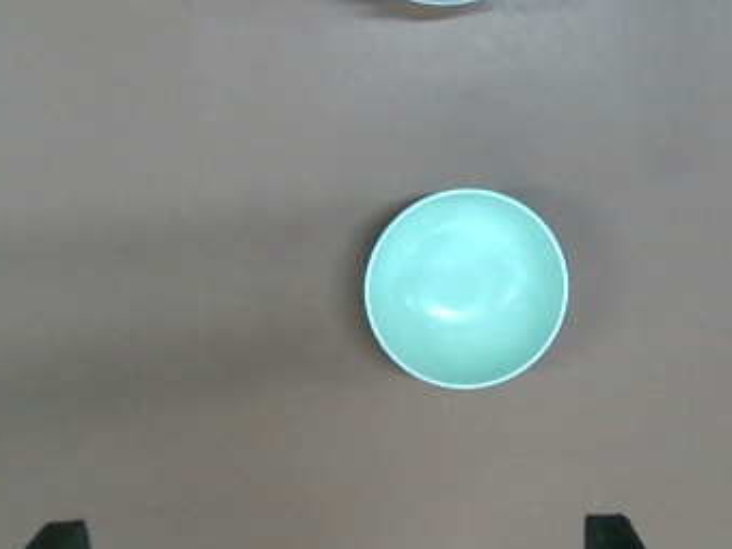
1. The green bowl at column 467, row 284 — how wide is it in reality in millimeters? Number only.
136
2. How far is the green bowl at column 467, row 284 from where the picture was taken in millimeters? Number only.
596
